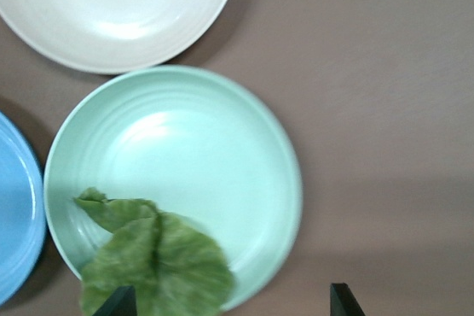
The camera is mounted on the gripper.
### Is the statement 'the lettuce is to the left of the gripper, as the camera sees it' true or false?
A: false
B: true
B

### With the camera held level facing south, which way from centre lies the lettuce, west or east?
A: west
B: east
B

